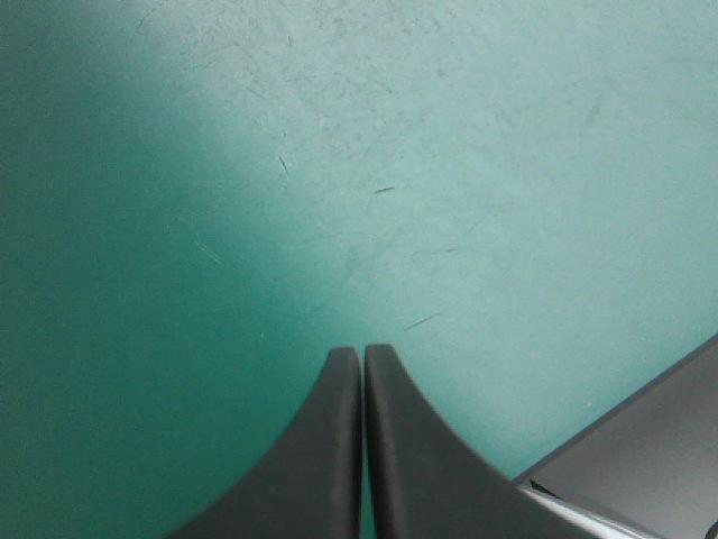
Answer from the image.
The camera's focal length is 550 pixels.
Range to the bare teal-green cover at (x=370, y=168), in millimeters?
=> 261mm.
What distance separates the spot at (x=211, y=268) from the camera, in millimeters?
=> 257mm.
Find the distance between the spot at (x=698, y=402) and the camera. Report lengths in millimeters.
=> 211mm.
Give me the range from the camera to the spot at (x=486, y=204). Report lengths in millimeters.
=> 247mm.
How far off is the spot at (x=143, y=289) from the bare teal-green cover at (x=370, y=168), in millimeters?
=> 120mm.
Can you tell how far the spot at (x=417, y=129) is from the camera, in millimeters?
=> 263mm.
